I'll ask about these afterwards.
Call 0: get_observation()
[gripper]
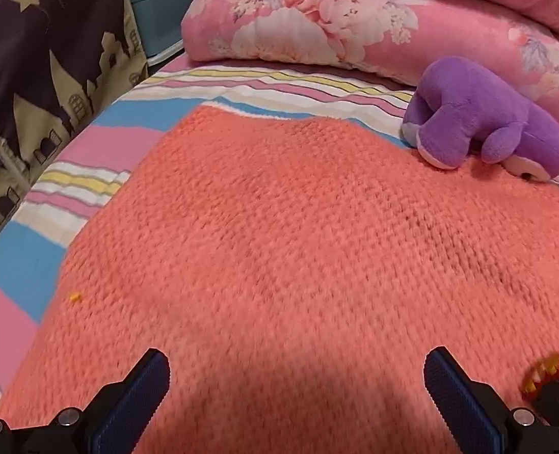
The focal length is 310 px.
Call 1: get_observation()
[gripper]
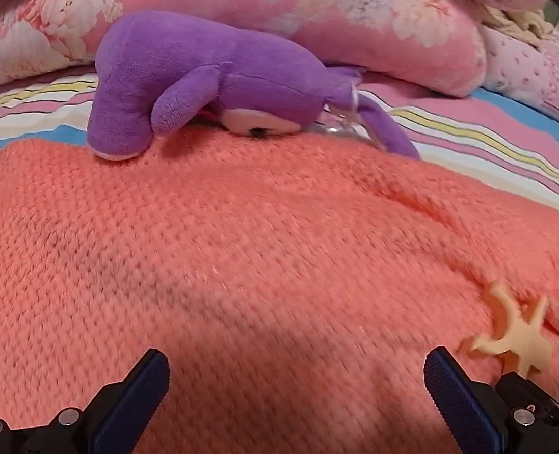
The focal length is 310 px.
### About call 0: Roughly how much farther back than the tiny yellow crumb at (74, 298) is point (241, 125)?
about 0.117 m

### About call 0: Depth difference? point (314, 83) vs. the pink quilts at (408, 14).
about 0.095 m

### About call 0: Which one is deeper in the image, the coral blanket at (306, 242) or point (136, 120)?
point (136, 120)

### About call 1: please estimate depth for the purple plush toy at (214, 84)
about 0.175 m

